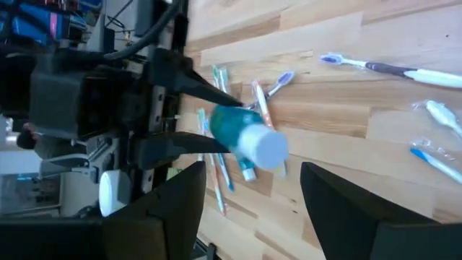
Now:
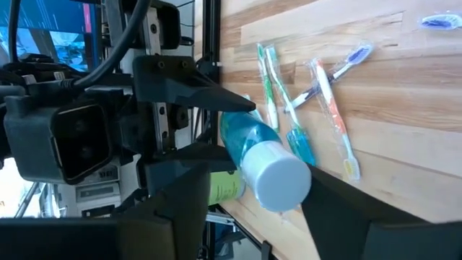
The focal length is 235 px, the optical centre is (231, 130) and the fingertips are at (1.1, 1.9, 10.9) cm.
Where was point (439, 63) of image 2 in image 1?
[333, 87]
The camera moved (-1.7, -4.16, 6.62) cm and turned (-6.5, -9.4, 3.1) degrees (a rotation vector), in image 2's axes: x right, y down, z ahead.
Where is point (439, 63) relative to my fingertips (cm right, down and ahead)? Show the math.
Same point in image 1: (333, 87)
Lens distortion: small
Corrected for the turn = (333, 87) rotated by (6.5, 9.4, -3.1) degrees = (383, 46)
Shift in x = 383 - 439 = -56 px
Pixels from centre = 383 - 231 = 152 px
Depth = (focal length * move right - pixels from centre * move ahead) / shift = (235 * (-1.7) - 152 * 6.62) / (-56) = (-399.5 - 1006.24) / (-56) = -1405.74 / (-56) = 25.1 cm
Right of the camera ≈ 22.5 cm
Down from the camera ≈ -7.3 cm
From the fingertips = (right, down, depth) - fingertips = (22.5, -7.3, 25.1) - (1.1, 1.9, 10.9) = (21.4, -9.2, 14.2) cm
Between the fingers? no
